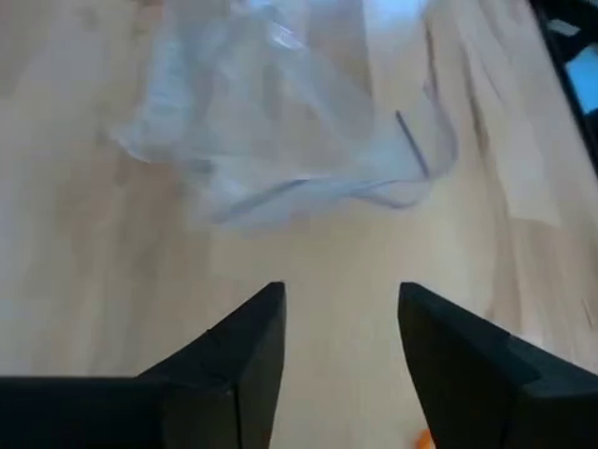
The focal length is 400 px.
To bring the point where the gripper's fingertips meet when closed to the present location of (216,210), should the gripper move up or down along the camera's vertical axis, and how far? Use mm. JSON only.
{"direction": "up", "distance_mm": 26}

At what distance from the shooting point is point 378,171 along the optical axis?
22.6cm

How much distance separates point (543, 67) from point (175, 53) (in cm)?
31.4

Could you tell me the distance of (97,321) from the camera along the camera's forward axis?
0.143 m

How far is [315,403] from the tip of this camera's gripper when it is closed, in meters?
0.072

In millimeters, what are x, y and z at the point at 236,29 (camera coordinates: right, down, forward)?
(-36, -112, 232)

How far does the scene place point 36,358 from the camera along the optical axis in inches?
5.19

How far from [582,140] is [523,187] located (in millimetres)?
104

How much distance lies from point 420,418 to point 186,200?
0.456 ft

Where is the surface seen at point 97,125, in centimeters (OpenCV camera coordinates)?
(-8.8, -4.3, 17.5)

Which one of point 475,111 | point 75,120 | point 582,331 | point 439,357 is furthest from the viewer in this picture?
point 475,111

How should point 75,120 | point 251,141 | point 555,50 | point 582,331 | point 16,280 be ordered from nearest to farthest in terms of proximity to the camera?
point 16,280
point 75,120
point 251,141
point 582,331
point 555,50

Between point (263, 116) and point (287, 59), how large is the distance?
4.9cm

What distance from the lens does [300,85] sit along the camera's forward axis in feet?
0.759

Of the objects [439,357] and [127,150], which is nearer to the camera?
[439,357]

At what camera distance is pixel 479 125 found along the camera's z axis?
0.916 ft

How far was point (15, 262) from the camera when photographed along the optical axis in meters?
0.141

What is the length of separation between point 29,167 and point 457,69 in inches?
11.05

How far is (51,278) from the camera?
14.4cm

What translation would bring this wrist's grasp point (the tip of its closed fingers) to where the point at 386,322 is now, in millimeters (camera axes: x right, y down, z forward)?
(32, 25, 78)

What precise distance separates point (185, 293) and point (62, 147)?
79 millimetres

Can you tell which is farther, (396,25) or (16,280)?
(396,25)

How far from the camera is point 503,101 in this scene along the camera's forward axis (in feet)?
0.997

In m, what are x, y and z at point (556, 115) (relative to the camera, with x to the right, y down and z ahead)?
(0.206, -0.087, 0.324)

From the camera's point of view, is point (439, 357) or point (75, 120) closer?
point (439, 357)

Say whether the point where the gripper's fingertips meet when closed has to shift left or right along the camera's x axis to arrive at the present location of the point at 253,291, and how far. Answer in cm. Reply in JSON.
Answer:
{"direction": "left", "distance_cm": 2.8}

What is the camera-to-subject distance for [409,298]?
0.091 m
